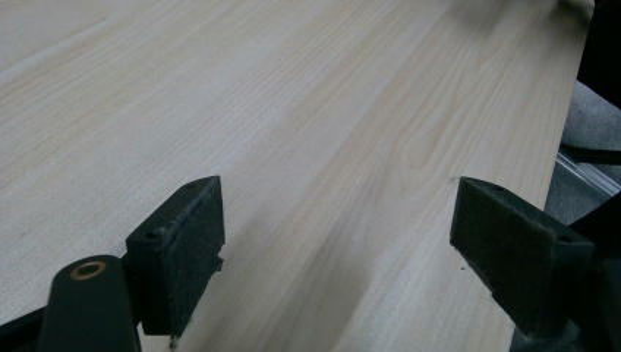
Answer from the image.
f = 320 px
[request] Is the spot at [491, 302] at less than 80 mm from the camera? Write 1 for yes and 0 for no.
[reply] 0
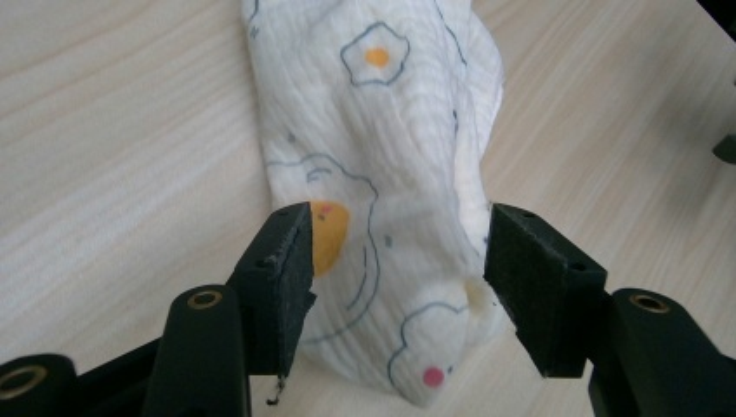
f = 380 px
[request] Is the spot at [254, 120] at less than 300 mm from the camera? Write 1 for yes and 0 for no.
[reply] 1
